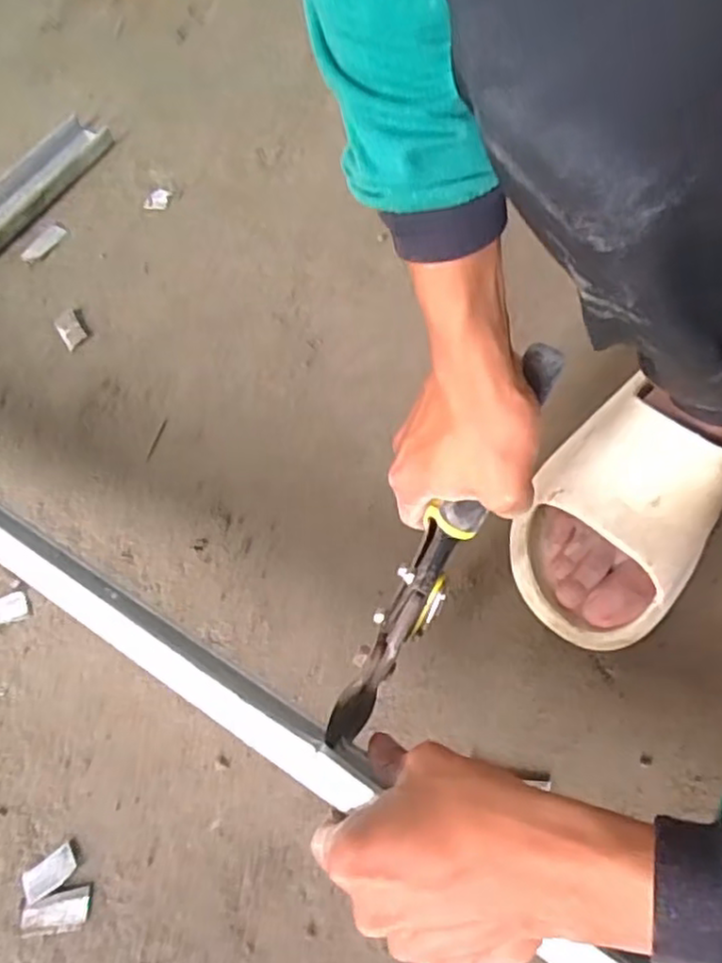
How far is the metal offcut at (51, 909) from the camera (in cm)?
40.4
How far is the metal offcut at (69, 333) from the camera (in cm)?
58.5
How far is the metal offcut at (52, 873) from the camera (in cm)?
41.2
